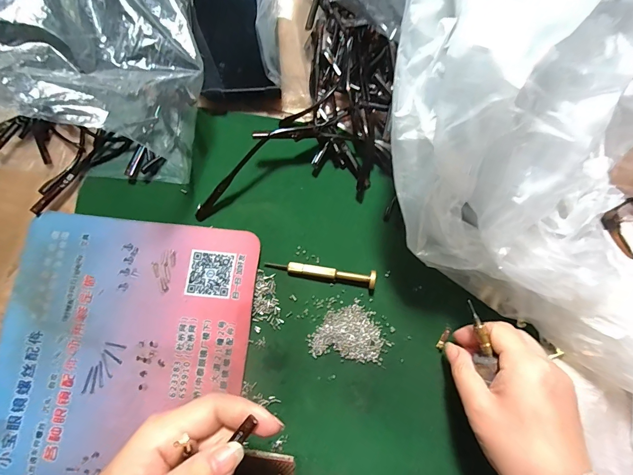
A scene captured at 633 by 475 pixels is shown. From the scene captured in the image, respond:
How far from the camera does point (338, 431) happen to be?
281mm

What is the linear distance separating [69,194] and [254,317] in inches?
7.80

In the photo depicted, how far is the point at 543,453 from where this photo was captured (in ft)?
0.645

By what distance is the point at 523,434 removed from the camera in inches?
8.05

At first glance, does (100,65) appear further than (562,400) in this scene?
Yes

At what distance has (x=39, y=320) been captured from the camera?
288 millimetres

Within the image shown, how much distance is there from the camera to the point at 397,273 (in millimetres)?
303

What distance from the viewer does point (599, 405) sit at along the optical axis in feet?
0.896

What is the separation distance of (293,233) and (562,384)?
0.218 metres

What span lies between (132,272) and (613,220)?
15.03 inches

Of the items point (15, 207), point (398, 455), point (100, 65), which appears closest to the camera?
point (100, 65)

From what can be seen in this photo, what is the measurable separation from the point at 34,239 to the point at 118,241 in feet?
0.226

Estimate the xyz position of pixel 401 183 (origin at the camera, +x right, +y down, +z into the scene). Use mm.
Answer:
(55, -35, 228)

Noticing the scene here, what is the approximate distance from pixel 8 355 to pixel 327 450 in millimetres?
265

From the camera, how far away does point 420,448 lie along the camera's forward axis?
0.911 feet

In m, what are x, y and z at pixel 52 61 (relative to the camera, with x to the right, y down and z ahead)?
(-0.170, -0.114, 0.226)

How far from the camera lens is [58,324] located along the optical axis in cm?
28.9

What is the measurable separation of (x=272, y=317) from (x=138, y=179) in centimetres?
17.1

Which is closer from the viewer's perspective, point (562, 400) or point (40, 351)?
point (562, 400)

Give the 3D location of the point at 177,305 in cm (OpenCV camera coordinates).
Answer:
(-11.5, 5.7, 29.2)

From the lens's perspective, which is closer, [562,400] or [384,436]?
[562,400]

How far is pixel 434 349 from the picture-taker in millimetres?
292

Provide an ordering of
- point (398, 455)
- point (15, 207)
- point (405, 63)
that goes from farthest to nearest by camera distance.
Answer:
point (15, 207) > point (398, 455) > point (405, 63)
